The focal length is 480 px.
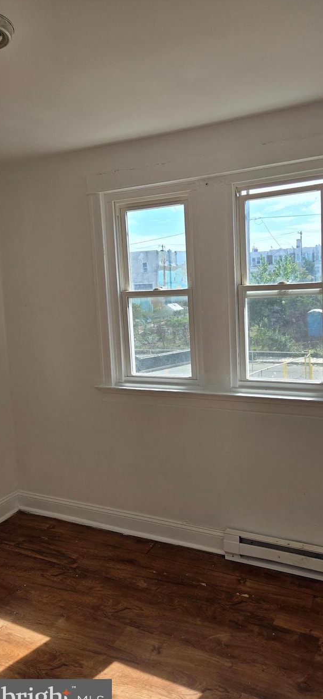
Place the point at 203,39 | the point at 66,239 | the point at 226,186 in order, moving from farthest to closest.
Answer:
1. the point at 66,239
2. the point at 226,186
3. the point at 203,39

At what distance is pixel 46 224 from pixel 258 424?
6.48 ft

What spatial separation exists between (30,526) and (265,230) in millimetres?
2650

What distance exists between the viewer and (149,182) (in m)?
2.96

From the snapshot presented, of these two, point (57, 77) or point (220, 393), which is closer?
point (57, 77)

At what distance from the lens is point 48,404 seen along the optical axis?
356 cm

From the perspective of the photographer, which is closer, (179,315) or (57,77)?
(57,77)

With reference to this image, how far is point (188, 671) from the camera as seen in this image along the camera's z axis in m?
2.10

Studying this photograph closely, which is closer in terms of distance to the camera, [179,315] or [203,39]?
[203,39]

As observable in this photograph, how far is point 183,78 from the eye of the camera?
83.3 inches

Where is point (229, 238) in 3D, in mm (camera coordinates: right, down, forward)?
(397, -652, 2805)

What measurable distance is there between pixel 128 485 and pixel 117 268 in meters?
1.50

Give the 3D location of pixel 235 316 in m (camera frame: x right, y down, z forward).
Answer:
(0.44, -0.20, 2.85)

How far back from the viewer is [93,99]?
7.51 feet

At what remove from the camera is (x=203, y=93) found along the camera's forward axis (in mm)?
2292

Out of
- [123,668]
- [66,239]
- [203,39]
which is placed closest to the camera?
[203,39]

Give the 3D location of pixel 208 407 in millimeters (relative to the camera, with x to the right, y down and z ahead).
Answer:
(296, 362, 2971)

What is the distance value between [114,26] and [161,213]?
1415 mm

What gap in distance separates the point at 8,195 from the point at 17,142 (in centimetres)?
62

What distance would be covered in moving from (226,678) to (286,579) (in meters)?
0.79

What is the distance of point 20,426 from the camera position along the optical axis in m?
3.72

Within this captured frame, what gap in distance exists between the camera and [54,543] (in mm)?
3240

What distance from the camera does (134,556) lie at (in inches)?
119
